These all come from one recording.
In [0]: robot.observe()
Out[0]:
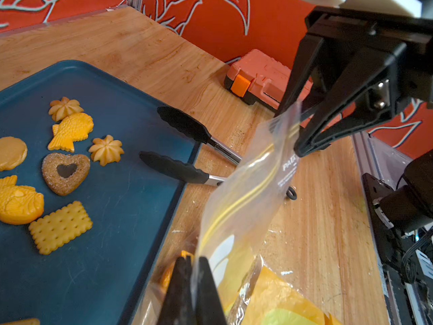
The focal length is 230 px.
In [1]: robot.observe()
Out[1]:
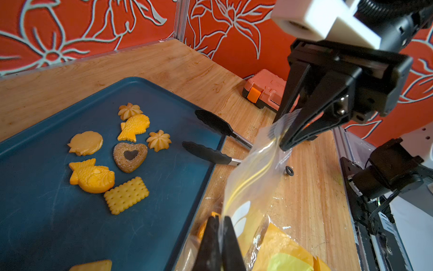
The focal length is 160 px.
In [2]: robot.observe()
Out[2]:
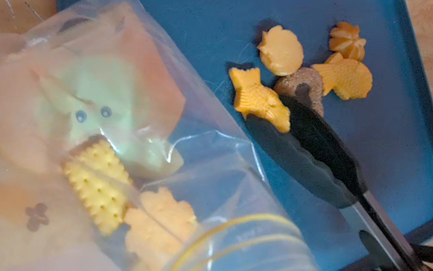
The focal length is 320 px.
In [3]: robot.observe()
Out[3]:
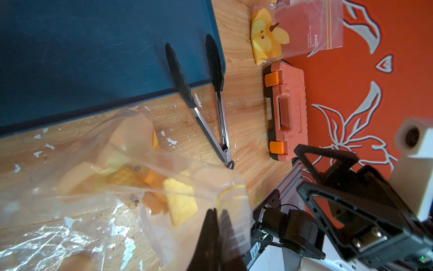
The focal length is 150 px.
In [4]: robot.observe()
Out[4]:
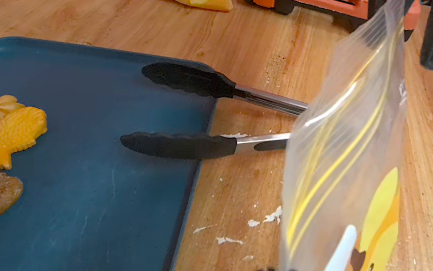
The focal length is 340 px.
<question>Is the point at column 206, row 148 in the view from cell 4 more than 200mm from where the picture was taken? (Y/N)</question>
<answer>Y.</answer>
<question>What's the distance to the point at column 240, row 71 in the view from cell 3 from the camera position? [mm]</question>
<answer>385mm.</answer>
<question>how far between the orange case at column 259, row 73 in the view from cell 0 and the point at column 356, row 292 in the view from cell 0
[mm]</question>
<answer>I get 401mm.</answer>
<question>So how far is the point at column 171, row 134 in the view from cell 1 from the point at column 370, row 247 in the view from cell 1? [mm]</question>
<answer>Looks like 455mm.</answer>
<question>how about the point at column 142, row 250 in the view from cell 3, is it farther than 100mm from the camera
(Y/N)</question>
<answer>Y.</answer>
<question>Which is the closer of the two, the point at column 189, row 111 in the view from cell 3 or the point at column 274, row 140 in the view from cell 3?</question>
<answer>Looks like the point at column 189, row 111 in the view from cell 3.</answer>
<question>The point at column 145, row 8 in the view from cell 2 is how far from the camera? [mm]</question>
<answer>235mm from the camera.</answer>
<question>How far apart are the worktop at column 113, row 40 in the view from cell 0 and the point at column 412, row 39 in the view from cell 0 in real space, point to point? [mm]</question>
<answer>That's roughly 509mm.</answer>
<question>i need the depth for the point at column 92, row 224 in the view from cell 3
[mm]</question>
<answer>Roughly 189mm from the viewpoint.</answer>
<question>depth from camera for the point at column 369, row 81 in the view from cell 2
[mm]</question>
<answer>Close to 330mm.</answer>
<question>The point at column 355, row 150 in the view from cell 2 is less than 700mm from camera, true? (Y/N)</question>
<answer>Y.</answer>
